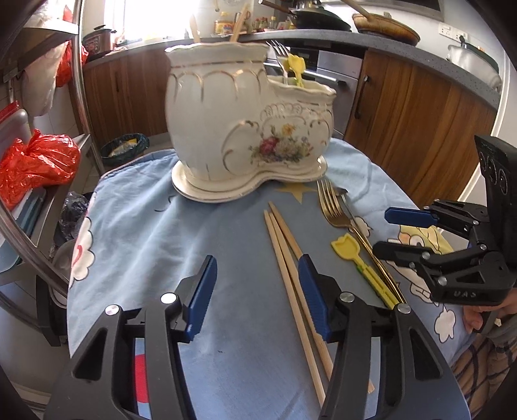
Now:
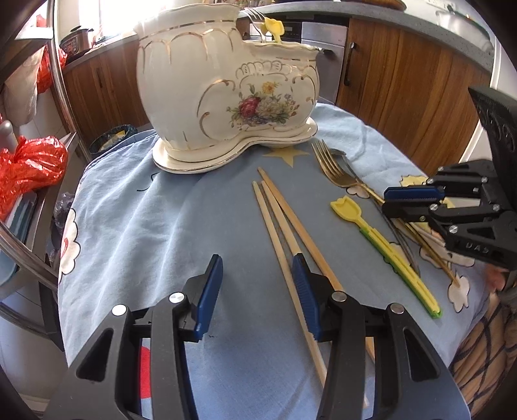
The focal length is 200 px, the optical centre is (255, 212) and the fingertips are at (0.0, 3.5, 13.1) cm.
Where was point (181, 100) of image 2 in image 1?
[208, 135]
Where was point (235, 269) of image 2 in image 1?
[244, 293]
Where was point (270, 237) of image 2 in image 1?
[278, 265]
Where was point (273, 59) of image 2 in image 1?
[294, 102]
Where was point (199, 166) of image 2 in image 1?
[217, 196]
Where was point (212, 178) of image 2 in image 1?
[227, 208]
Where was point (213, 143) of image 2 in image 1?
[232, 177]
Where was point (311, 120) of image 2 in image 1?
[322, 158]
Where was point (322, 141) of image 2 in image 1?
[328, 180]
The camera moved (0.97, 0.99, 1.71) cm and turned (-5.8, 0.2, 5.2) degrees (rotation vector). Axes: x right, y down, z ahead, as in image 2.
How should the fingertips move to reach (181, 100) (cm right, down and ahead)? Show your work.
In image 1: (208, 135)
Lens distortion: too large to triangulate
Estimated depth ≈ 11.4 cm
Right of the camera ≈ -5.1 cm
Down from the camera ≈ -7.6 cm
Offset = (right, down, depth) - fingertips = (-5.1, -7.6, 11.4) - (0.0, 3.5, 13.1) = (-5.1, -11.1, -1.7) cm
Would closing now pinch that exact spot? no
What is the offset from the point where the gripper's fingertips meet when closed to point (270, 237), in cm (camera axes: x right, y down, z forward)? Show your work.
In image 1: (278, 265)
Lens distortion: small
With the camera's turn undone = (278, 265) rotated by (5.8, -0.2, -5.2) degrees = (281, 242)
Parallax in x = 281 - 270 = 11 px
Pixels from centre = 281 - 255 = 26 px
Depth = (focal length · move right - pixels from centre · move ahead) / parallax = (200 · 0.97 - 26 · 1.71) / 11 = (194 - 44.46) / 11 = 149.54 / 11 = 13.6 cm
Right of the camera = (x - centre x) · depth / focal length = (270 - 255) · 13.6 / 200 = 1.0 cm
Down from the camera = (y - centre y) · depth / focal length = (237 - 212) · 13.6 / 200 = 1.7 cm
Offset = (right, down, depth) - fingertips = (1.0, 1.7, 13.6) - (0.0, 3.5, 13.1) = (1.0, -1.8, 0.5) cm
Would closing now pinch that exact spot? maybe
